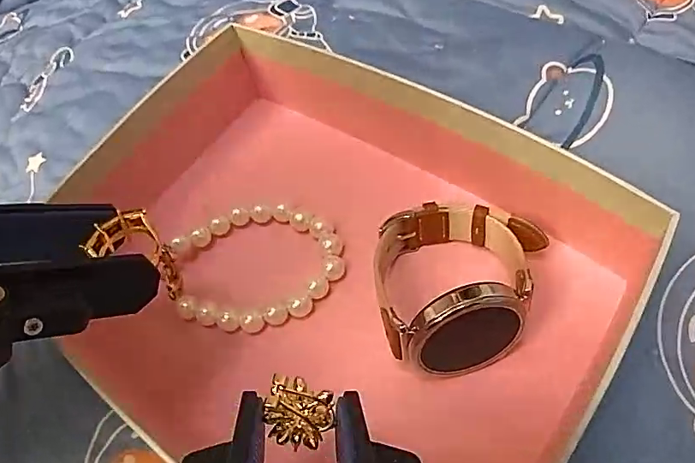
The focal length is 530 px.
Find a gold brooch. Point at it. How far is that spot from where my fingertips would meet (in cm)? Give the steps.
Where the fingertips would meet: pixel (300, 416), depth ≈ 12.9 cm
Gold brooch: pixel (295, 412), depth ≈ 12.0 cm
Ahead = object depth − fingertip depth = 12.0 − 12.9 = -0.9 cm
Right of the fingertips ≈ -0.1 cm
Down from the fingertips ≈ -0.3 cm
Straight-line distance = √(ahead² + right² + down²) = √((-0.9)² + (-0.1)² + (-0.3)²) = 1.0 cm
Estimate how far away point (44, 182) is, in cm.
26.3
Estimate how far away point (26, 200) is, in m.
0.26
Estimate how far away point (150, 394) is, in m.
0.20
